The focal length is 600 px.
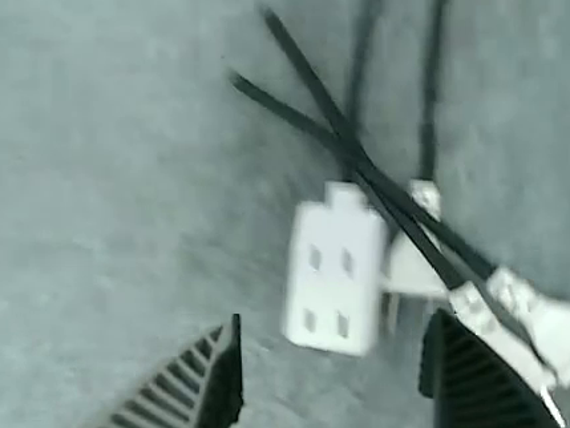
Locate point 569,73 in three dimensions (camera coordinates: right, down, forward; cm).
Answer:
(9.6, -4.7, 20.1)

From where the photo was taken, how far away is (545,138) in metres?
0.203

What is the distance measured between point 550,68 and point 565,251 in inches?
2.45

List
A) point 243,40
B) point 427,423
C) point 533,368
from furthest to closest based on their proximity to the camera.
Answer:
point 243,40 → point 427,423 → point 533,368

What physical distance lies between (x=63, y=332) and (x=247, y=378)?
0.094 meters

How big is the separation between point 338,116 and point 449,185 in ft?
0.161

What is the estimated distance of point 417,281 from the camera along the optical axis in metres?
0.206

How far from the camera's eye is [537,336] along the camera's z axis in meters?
0.191

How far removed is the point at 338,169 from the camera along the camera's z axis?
0.753 ft

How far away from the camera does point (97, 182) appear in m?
0.273

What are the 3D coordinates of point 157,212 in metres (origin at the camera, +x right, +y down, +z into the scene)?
(-0.055, -0.001, 0.261)

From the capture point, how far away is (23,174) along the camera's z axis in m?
0.290

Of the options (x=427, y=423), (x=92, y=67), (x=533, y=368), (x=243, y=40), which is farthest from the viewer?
(x=92, y=67)

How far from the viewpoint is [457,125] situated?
213mm

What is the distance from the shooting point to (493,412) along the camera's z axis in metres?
0.092

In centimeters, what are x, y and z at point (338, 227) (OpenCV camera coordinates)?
(1.9, 0.5, 20.8)

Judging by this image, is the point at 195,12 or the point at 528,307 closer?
the point at 528,307

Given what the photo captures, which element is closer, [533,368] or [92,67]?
[533,368]

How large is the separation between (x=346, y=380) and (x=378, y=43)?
12.8 centimetres

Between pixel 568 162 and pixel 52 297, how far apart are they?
22.5cm

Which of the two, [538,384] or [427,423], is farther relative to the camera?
[427,423]

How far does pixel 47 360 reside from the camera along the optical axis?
10.95 inches
